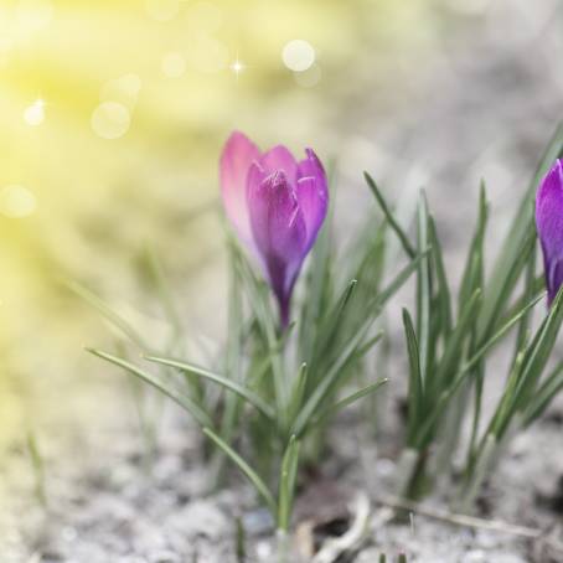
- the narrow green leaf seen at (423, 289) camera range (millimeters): 343
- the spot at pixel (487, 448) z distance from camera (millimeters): 345
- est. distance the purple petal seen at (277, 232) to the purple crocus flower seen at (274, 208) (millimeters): 7
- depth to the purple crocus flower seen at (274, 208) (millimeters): 306
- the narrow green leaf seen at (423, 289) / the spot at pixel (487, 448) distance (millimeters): 42
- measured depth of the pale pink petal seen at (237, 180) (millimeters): 321
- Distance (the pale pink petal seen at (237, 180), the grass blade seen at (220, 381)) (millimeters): 47
